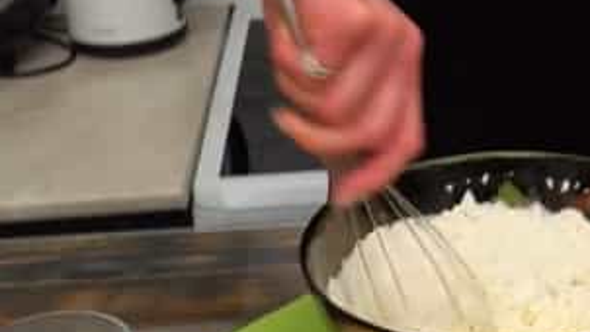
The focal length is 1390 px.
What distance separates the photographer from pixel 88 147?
5.49ft

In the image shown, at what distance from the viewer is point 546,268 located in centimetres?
92

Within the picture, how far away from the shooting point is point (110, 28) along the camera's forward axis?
1896 mm

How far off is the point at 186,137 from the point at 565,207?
0.73 meters

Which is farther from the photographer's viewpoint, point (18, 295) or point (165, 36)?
point (165, 36)

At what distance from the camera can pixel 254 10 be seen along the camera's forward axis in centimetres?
211

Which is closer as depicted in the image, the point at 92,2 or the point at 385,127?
the point at 385,127

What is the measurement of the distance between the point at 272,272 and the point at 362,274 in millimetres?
176

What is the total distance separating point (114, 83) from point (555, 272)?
3.39 feet

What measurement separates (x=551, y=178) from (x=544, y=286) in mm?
152

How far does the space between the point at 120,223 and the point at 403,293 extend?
74 centimetres

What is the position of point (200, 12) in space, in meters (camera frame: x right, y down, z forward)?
(-0.14, -0.22, 2.07)

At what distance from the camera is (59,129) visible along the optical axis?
173cm

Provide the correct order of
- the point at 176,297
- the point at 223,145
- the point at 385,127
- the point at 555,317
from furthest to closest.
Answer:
1. the point at 223,145
2. the point at 176,297
3. the point at 555,317
4. the point at 385,127

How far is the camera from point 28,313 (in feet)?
3.57

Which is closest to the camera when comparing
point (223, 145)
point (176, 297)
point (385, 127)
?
point (385, 127)

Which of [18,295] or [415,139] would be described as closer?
[415,139]

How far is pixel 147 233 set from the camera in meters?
1.18

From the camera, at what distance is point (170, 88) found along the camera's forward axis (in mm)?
1818

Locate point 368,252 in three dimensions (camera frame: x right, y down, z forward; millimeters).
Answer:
(50, 59, 951)

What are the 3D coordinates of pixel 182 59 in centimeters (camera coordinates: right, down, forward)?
(-15, -14, 191)

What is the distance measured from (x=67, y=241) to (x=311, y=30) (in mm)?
522

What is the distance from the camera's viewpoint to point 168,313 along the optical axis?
106cm
